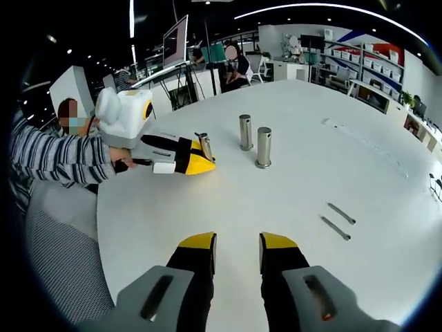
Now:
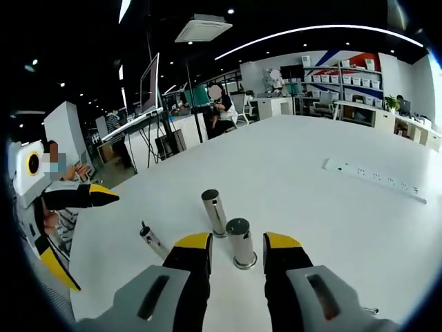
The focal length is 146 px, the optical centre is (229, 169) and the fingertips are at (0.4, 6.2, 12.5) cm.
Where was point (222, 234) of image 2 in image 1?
[247, 148]
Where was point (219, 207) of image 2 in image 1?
[249, 126]
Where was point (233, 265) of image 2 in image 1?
[254, 166]
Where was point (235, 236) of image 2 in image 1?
[263, 135]
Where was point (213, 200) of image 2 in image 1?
[247, 120]
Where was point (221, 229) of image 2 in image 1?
[247, 144]
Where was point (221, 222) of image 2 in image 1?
[248, 138]
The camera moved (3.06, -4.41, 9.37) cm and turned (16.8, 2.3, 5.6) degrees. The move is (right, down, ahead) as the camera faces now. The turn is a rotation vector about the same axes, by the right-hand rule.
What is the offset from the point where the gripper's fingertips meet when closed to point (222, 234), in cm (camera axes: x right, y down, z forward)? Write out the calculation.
Match in image 1: (247, 148)
Lens distortion: too large to triangulate
Estimated depth ≈ 17.1 cm
Right of the camera ≈ -1.0 cm
Down from the camera ≈ 8.1 cm
Offset = (right, down, depth) - fingertips = (-1.0, 8.1, 17.1) - (0.4, 6.2, 12.5) = (-1.4, 1.9, 4.6) cm
Would the fingertips close on that exact spot? no
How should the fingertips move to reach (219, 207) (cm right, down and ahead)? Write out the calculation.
Match in image 1: (249, 126)
Lens distortion: too large to triangulate
Estimated depth ≈ 15.5 cm
Right of the camera ≈ -1.2 cm
Down from the camera ≈ 4.1 cm
Offset = (right, down, depth) - fingertips = (-1.2, 4.1, 15.5) - (0.4, 6.2, 12.5) = (-1.6, -2.1, 3.0) cm
Would the fingertips close on that exact spot? no
